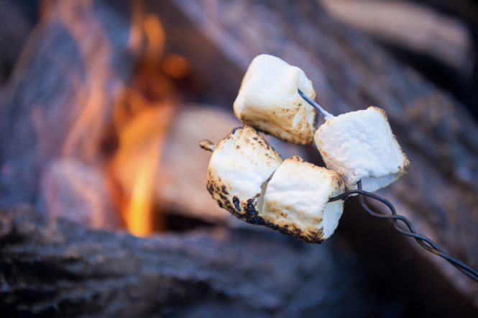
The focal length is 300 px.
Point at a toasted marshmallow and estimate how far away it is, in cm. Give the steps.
Position in the image: (241, 172)
Edge pixels: (236, 216), (248, 126)
Apparent size = sqrt((248 - 236)**2 + (216 - 126)**2) = 91 px
Physical size ~ 3.2 cm
Depth = focal length * physical size / apparent size = 300 * 3.2 / 91 = 10.5 cm
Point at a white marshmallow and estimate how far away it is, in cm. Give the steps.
Position in the image: (362, 149)
Edge pixels: (323, 124), (402, 175)
Apparent size = sqrt((402 - 323)**2 + (175 - 124)**2) = 94 px
Physical size ~ 3.3 cm
Depth = focal length * physical size / apparent size = 300 * 3.3 / 94 = 10.5 cm
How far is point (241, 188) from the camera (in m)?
0.106
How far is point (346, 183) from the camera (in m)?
0.108
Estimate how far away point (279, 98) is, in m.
0.110
